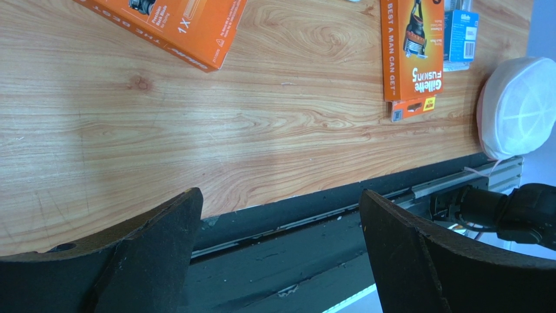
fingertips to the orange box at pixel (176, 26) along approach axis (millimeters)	111
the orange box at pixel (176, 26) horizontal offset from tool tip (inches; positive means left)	+3
